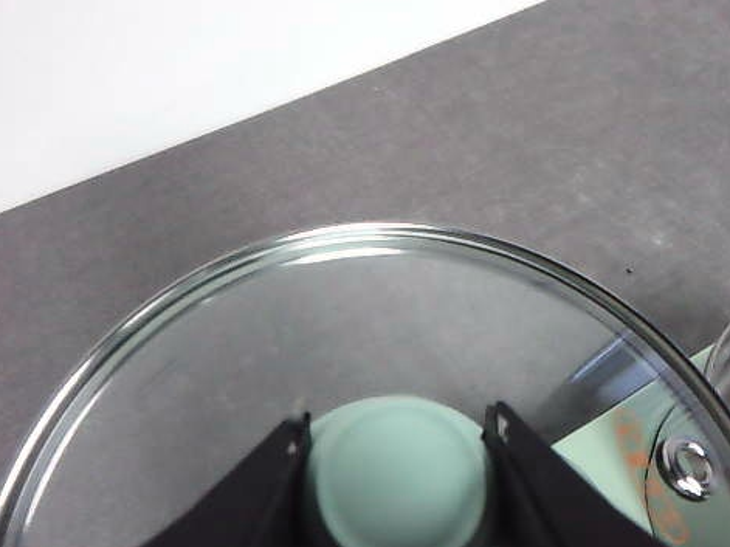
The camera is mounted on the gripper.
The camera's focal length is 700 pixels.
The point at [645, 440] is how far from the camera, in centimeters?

Its depth is about 14.8 centimeters.

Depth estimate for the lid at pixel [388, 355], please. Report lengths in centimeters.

16.9 centimeters from the camera.

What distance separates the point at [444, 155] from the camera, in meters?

The depth is 0.570 meters.

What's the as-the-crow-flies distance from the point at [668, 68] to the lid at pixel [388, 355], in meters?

Best guess: 0.562 meters.

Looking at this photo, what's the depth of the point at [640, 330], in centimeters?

About 16.0 centimeters from the camera.

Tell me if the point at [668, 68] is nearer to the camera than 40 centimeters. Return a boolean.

False

